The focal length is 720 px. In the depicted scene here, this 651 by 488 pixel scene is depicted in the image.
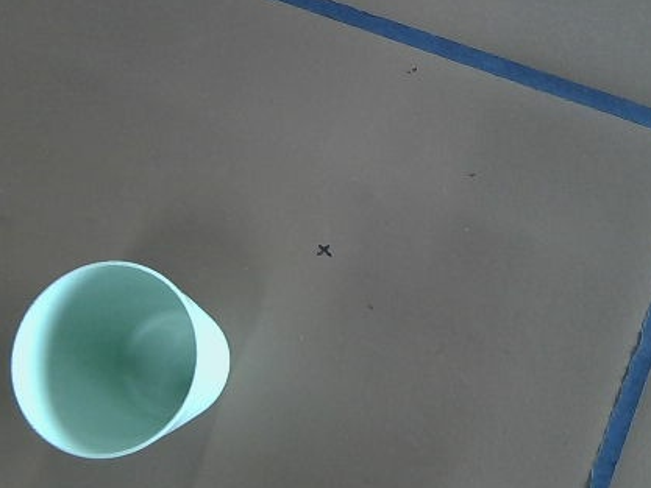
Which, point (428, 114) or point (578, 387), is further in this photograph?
point (428, 114)

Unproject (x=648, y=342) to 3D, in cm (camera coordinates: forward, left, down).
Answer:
(33.8, -15.6, 4.8)

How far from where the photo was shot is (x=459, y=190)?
1.195 ft

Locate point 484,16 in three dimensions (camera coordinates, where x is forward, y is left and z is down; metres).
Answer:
(0.380, -0.084, -0.120)

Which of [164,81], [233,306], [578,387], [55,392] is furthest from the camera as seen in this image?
[164,81]

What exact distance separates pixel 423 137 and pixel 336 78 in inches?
2.23

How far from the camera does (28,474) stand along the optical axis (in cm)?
36.7

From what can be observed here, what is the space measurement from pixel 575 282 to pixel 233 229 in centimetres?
17.5

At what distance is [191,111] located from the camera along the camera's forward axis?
0.392m

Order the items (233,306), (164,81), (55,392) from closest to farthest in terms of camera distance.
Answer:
1. (55,392)
2. (233,306)
3. (164,81)

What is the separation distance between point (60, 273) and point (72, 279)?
9.5 centimetres

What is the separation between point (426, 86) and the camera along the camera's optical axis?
14.83 inches

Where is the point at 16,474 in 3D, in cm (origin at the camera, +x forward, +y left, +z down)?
(36.8, 15.4, 11.6)

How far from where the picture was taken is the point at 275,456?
353 mm

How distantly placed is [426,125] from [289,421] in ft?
0.544

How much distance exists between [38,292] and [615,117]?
1.018 ft

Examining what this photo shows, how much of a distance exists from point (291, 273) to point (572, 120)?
0.535 feet

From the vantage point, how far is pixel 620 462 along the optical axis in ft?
1.083

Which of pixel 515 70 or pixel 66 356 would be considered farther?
pixel 515 70

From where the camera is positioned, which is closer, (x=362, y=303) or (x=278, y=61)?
(x=362, y=303)

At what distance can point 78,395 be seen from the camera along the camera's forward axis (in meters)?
0.327

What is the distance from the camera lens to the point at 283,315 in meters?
0.365

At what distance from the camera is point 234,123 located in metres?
0.387
